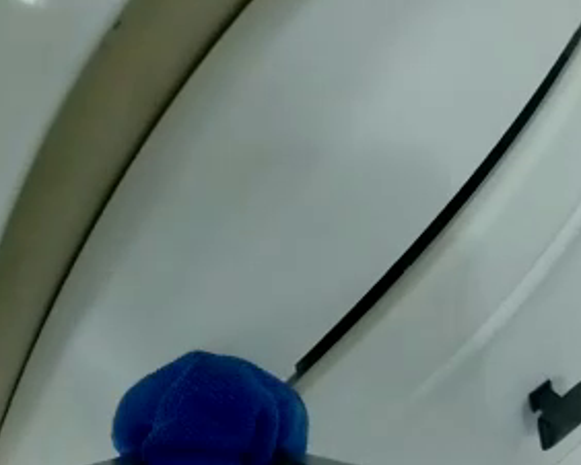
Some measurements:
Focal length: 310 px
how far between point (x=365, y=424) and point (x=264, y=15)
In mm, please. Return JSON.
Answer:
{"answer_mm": 148}
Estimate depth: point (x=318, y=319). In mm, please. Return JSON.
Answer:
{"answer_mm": 103}
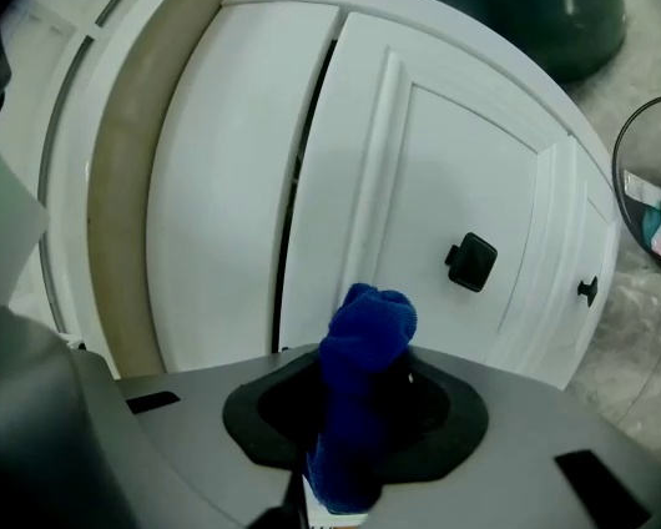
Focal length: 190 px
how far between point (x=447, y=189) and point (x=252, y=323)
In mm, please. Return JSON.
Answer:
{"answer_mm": 146}
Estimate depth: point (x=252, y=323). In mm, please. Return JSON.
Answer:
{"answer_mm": 113}
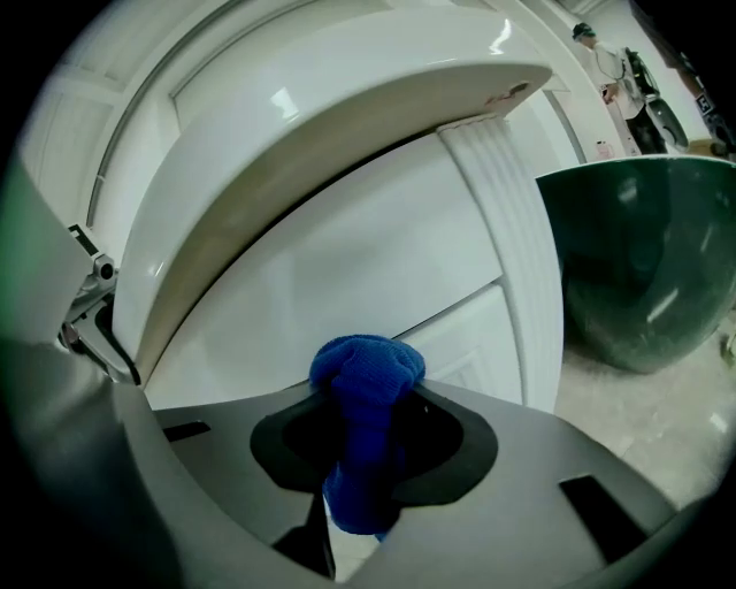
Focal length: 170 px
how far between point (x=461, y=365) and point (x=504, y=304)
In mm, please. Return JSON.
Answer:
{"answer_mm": 51}
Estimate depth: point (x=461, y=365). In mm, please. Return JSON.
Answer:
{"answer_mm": 111}
